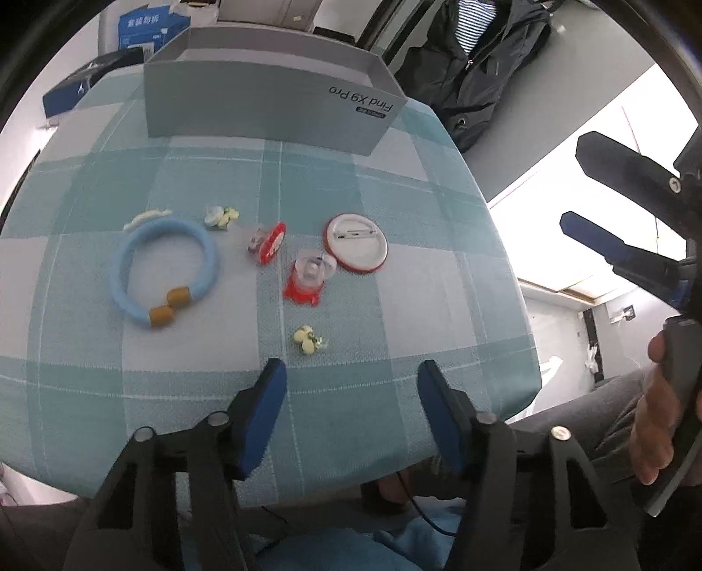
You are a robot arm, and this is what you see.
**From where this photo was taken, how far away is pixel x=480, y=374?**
around 17.1 cm

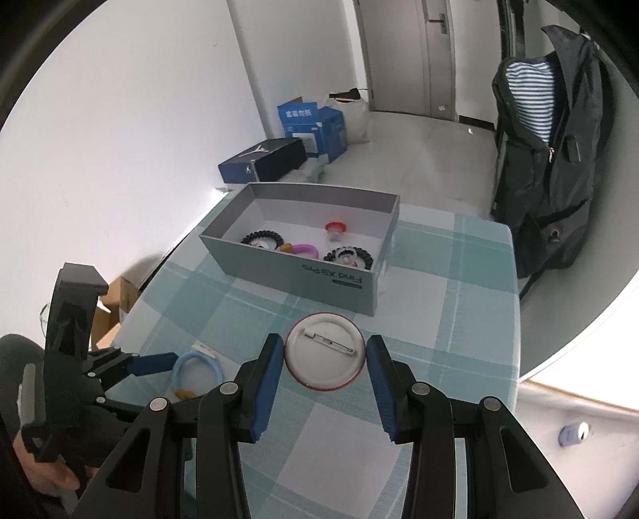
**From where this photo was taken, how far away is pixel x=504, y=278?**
around 20.5 cm

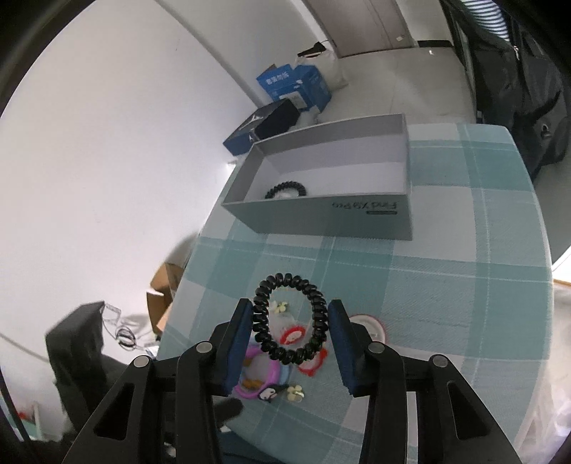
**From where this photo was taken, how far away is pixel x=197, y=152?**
around 94.0 cm

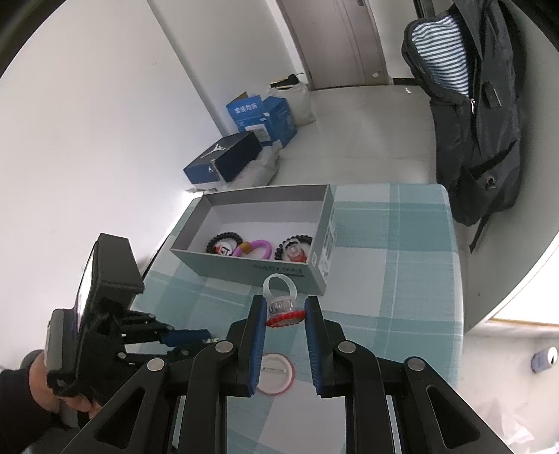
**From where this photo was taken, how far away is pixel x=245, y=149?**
around 111.1 cm

